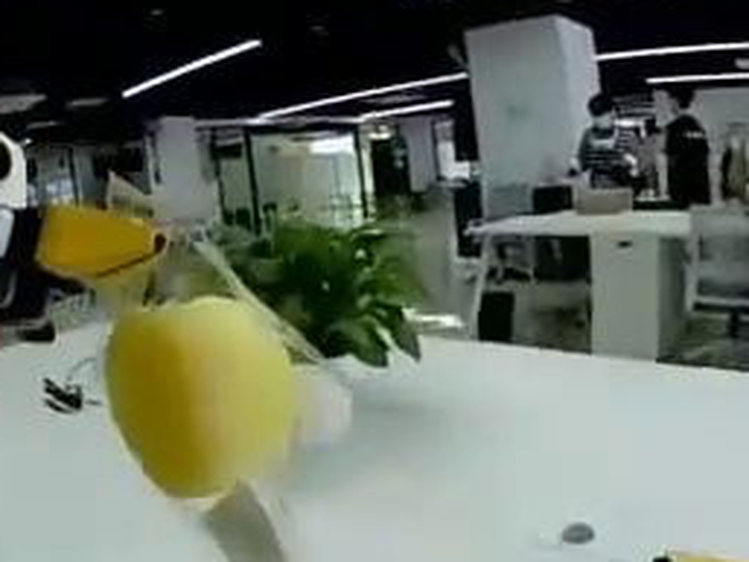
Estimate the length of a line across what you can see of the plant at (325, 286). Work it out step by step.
True span ~ 17.3 cm
Opposite edges: (321, 352), (330, 227)
Span in pixels = sqrt((330 - 321)**2 + (352 - 227)**2) = 125 px
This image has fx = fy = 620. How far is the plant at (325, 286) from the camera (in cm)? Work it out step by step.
Distance from the camera = focal length * true span / span in pixels = 620 * 17.3 / 125 = 85.8 cm
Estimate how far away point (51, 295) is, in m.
0.26
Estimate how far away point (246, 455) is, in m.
0.21
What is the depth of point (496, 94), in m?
5.34
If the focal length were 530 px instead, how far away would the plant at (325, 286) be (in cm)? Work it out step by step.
Distance from the camera = focal length * true span / span in pixels = 530 * 17.3 / 125 = 73.4 cm
